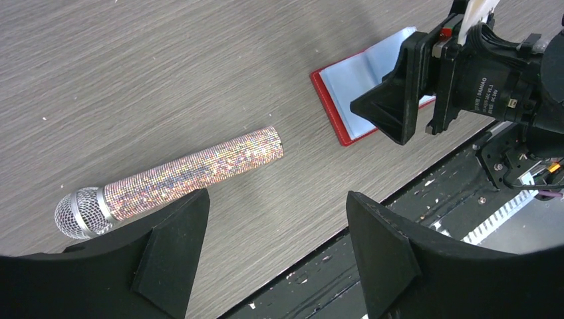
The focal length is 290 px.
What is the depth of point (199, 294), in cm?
33.0
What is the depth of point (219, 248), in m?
0.336
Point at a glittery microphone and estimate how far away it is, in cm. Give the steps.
Position in the image: (94, 207)
Opposite edges: (56, 223), (282, 148)
Span in pixels = √((282 − 56)² + (223 − 148)²) = 238 px
True span ≈ 22.5 cm
Distance from the camera = focal length × true span / span in pixels = 290 × 22.5 / 238 = 27.4 cm
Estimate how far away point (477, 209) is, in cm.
41.5
